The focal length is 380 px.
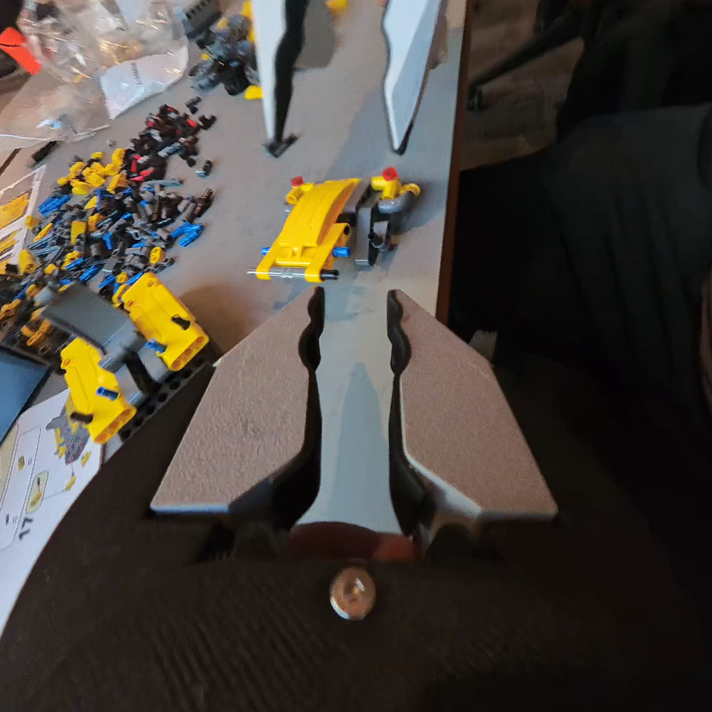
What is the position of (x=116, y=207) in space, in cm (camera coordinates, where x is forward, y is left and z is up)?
(31.3, 20.2, 12.9)

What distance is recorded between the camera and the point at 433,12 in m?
0.15

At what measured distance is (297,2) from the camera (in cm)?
17.2

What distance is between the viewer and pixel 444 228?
20.2 centimetres

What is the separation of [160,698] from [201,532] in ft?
0.07

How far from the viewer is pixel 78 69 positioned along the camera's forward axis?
1.431ft

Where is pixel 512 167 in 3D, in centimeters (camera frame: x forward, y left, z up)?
(33.0, -14.3, 17.5)

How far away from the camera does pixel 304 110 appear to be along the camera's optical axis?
29.3 centimetres

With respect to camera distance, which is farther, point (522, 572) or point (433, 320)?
point (433, 320)

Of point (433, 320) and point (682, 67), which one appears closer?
point (433, 320)

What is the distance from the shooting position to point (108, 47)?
1.387 feet

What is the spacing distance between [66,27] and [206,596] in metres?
0.64

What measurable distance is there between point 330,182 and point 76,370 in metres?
0.17

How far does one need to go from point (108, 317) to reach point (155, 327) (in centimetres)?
2.5

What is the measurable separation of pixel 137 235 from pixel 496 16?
5.503 ft

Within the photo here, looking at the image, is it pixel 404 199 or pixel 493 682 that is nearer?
pixel 493 682

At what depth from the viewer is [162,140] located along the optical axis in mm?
343

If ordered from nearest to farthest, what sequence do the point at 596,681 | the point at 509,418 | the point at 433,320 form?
the point at 596,681, the point at 509,418, the point at 433,320

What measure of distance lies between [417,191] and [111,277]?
0.23 metres

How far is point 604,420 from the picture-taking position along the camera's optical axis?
0.924 ft

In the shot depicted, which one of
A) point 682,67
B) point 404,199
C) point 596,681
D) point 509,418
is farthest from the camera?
point 682,67

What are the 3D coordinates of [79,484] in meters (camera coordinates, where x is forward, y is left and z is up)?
(0.215, 0.151, -0.068)

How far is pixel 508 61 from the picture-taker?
3.287 feet
